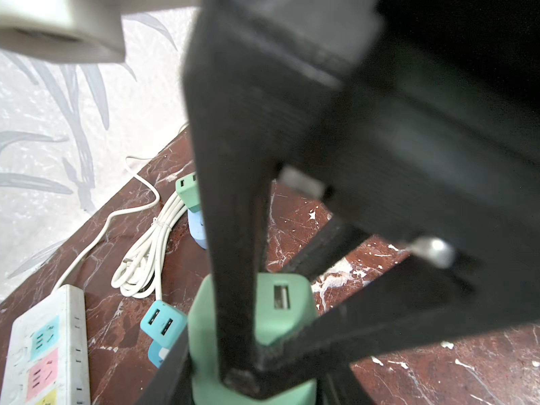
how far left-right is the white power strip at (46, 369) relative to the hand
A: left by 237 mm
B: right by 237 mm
A: left by 237 mm
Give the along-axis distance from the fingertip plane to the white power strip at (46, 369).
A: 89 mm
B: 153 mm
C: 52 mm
A: 89 mm
